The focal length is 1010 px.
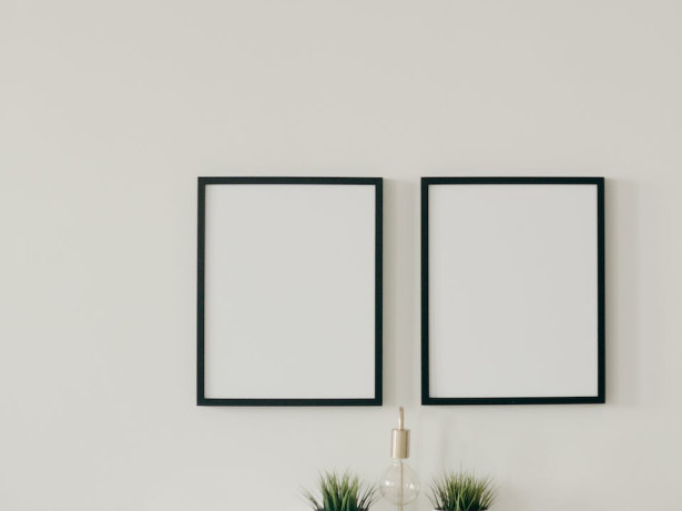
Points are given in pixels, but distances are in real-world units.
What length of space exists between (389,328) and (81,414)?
2.46 ft

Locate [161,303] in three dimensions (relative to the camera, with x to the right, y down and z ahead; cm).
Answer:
(-42, 11, 242)

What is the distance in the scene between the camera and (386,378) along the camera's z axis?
2.40 metres

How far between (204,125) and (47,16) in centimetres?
46

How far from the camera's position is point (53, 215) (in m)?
2.44

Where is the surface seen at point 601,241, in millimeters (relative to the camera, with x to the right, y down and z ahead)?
(613, -34, 2349)

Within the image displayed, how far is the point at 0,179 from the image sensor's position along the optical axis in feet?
8.03

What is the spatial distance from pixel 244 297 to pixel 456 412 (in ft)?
1.87

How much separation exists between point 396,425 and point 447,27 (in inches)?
37.8

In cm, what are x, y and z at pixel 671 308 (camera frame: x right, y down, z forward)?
(79, 13, 237)

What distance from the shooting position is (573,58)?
240 cm

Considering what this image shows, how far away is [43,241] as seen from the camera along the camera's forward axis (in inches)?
96.0

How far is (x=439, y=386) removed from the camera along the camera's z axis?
7.78 feet

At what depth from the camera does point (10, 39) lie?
2.46 meters

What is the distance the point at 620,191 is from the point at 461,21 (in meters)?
0.56

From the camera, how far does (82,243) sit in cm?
243

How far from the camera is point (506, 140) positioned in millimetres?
2394

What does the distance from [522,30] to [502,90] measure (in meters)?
0.15
